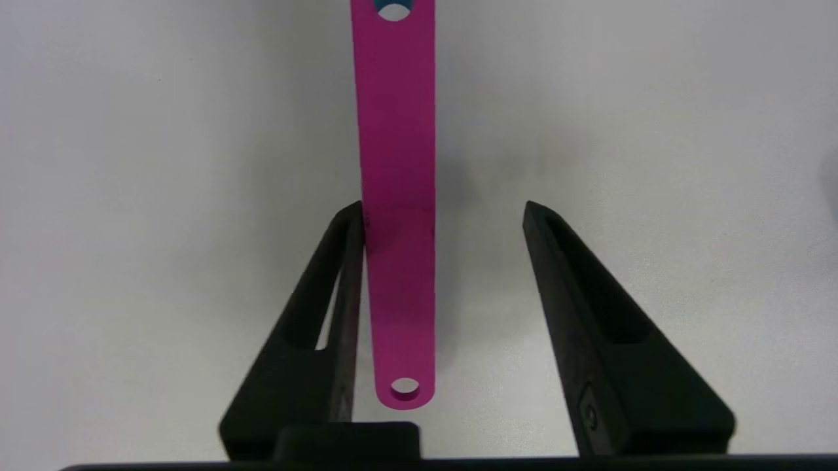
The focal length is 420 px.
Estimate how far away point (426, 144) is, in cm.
10.7
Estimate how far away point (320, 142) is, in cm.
13.9
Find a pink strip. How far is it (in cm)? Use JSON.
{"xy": [394, 43], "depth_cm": 9.8}
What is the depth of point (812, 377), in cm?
15.1
